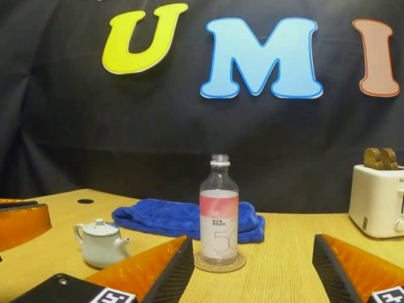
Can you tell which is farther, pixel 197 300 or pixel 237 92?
pixel 237 92

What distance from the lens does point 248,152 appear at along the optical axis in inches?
26.31

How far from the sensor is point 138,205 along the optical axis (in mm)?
607

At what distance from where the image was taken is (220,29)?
2.296 ft

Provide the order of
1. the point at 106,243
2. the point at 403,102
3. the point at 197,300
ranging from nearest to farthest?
1. the point at 197,300
2. the point at 106,243
3. the point at 403,102

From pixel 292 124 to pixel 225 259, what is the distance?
455mm

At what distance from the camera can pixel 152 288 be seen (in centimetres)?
8.9

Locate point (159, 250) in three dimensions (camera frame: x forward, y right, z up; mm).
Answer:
(130, -27, -66)

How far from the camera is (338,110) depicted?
1.929ft

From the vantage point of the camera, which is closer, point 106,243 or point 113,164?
point 106,243

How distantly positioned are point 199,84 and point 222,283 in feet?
1.992

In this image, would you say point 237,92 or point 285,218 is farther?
point 237,92

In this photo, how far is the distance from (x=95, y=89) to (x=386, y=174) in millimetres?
942

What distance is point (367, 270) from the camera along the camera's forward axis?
3.21 inches

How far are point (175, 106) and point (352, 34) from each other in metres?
0.623

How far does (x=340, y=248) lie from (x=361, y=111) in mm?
615

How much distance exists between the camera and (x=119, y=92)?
2.605 feet

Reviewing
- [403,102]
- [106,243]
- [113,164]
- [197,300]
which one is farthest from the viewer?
[113,164]

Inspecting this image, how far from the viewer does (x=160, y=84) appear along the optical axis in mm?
751

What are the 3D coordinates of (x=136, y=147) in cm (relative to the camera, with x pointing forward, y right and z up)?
(77.7, -21.7, 1.2)

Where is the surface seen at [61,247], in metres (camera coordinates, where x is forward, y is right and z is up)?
(0.372, -0.279, -0.206)

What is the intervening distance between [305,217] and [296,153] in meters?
0.204

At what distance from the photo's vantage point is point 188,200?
731 millimetres
